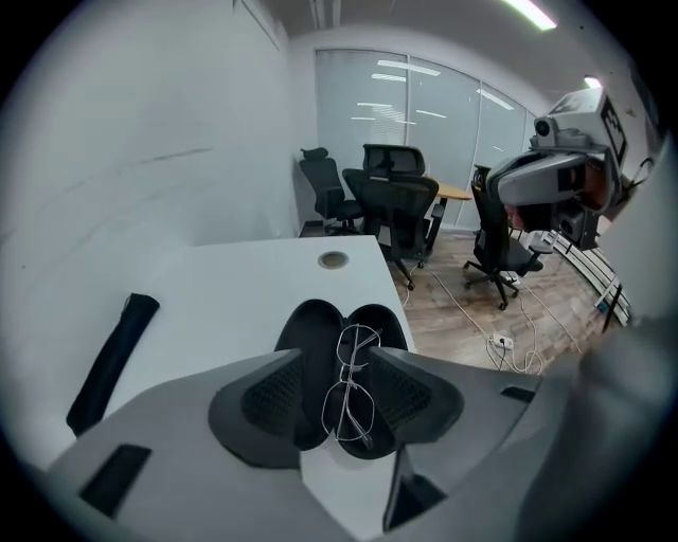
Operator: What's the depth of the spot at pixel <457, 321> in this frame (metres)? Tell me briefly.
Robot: Close to 1.043 m.
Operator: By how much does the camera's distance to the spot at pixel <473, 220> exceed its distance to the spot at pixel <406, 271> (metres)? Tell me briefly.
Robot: by 0.892 m
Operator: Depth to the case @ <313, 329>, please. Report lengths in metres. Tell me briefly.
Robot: 0.191 m from the camera.
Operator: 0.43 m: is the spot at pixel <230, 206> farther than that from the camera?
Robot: yes
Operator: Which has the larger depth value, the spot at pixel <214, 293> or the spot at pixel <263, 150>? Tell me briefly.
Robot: The spot at pixel <263, 150>, I'd say.
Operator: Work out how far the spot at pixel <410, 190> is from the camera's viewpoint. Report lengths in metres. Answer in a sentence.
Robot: Its depth is about 0.677 m.
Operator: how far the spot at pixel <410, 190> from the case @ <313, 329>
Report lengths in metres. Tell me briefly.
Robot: ~0.765 m
